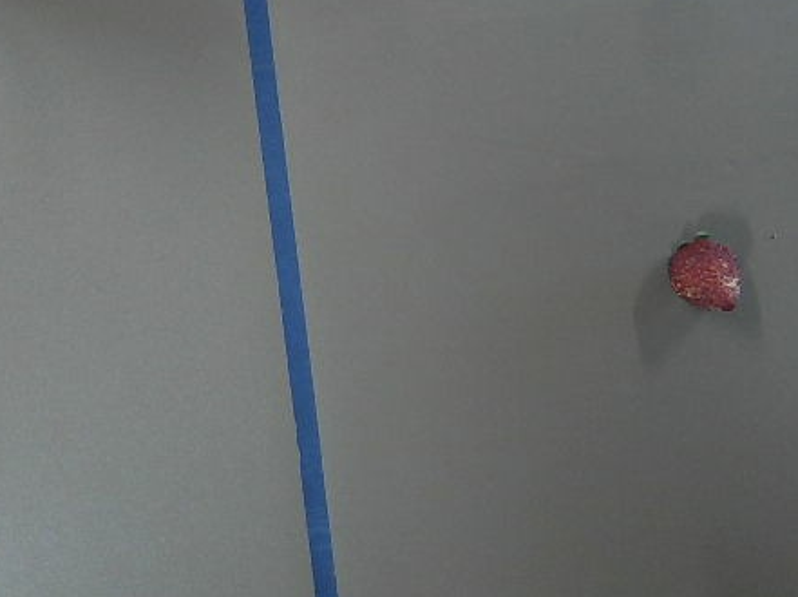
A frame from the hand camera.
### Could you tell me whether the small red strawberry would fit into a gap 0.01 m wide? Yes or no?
no

